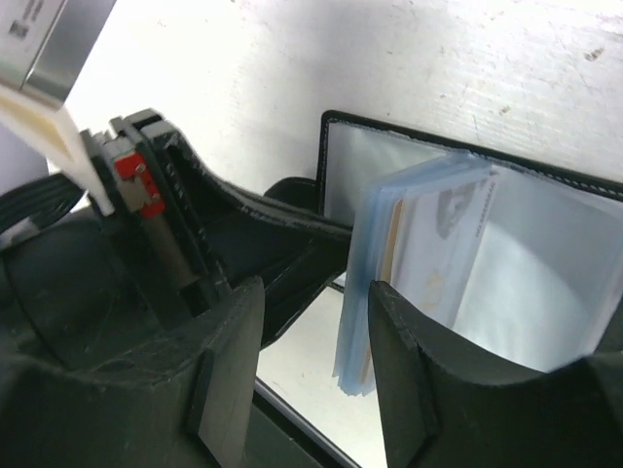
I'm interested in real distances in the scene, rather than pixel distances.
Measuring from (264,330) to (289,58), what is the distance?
0.458ft

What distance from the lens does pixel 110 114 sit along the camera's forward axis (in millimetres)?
362

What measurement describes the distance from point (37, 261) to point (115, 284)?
2.5cm

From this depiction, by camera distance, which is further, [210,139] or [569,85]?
[210,139]

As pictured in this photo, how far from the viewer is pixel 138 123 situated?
152 mm

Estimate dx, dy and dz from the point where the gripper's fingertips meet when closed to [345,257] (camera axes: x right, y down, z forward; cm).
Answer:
(1.6, -0.6, 6.0)

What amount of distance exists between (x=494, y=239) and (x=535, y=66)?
7.1 centimetres

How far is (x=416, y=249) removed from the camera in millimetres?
159

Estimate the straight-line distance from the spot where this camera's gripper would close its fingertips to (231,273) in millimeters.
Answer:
41

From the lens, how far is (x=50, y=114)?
0.109 metres

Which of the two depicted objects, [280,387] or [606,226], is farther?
[280,387]

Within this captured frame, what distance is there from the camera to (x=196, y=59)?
269mm

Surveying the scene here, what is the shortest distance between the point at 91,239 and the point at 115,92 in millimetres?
249

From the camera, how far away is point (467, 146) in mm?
177

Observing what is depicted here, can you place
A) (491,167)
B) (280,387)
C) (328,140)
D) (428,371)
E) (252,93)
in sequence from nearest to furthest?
(428,371) < (491,167) < (328,140) < (252,93) < (280,387)

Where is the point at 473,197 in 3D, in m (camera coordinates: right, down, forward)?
(0.066, -0.015, 0.171)

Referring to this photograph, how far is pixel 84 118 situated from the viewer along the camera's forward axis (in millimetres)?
396

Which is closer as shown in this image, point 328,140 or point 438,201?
point 438,201

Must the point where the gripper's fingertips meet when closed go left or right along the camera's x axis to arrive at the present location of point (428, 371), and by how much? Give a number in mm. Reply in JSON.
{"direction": "right", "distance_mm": 18}

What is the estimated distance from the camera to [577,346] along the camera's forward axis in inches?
6.91

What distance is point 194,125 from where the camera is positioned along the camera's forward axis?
293mm

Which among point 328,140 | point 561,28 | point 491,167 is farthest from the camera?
point 328,140

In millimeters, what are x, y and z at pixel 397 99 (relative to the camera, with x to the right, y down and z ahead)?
(39, -61, 191)

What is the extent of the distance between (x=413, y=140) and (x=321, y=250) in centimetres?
6.6

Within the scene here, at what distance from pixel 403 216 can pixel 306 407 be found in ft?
0.746

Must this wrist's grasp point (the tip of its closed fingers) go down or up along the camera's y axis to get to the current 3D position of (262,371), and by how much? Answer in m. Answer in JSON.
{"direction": "down", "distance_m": 0.094}

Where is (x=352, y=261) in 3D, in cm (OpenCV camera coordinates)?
(1.5, 1.0, 15.1)
